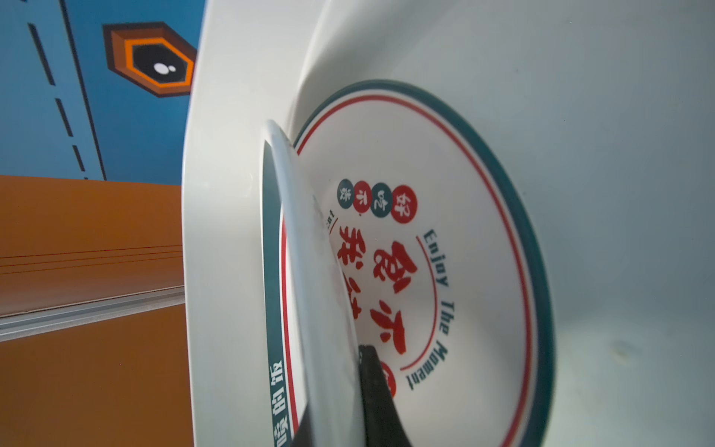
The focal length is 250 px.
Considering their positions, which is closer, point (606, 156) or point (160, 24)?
point (606, 156)

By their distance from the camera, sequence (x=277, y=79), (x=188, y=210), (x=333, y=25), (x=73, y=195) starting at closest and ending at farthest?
(x=333, y=25) < (x=277, y=79) < (x=188, y=210) < (x=73, y=195)

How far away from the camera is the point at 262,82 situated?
5.57 inches

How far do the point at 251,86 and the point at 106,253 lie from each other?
15.13 inches

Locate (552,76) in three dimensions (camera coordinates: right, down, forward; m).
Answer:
(0.066, -0.043, 0.082)

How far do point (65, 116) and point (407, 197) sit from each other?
20.8 cm

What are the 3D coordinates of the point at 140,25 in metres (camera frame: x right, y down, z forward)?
(-0.098, -0.084, 0.118)

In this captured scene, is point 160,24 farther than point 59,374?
No

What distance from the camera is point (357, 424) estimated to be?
66 millimetres

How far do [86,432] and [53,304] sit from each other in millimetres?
273

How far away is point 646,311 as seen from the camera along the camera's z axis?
7.1cm

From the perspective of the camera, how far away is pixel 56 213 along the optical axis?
0.792 ft

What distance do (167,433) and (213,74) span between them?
0.834 m

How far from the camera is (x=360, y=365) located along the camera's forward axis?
84 millimetres

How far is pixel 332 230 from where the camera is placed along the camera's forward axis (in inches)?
7.06

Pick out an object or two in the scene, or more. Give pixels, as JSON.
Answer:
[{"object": "held plate", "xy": [305, 251]}]

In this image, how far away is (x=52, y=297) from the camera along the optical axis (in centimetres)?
49.4

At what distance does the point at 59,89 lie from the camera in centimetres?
13.7
